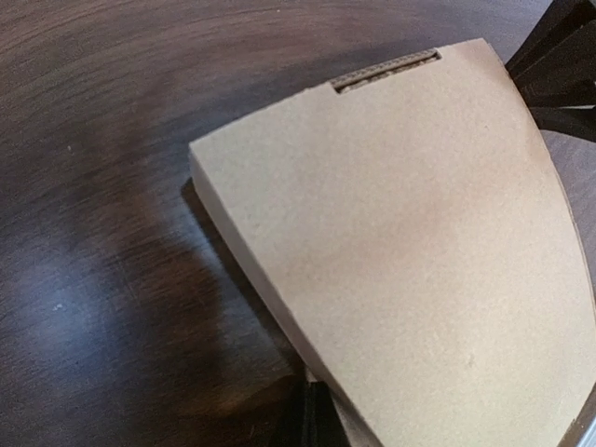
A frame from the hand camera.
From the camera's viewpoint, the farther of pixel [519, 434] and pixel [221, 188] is pixel [519, 434].
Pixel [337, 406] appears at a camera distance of 86 mm.
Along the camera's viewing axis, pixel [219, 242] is 90 mm out.
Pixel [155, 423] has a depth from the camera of 78 mm.
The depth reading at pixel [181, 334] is 84 mm.
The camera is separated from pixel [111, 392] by 74 mm.
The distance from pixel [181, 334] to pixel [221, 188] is 45 mm.
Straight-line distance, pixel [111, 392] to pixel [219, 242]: 58 mm.
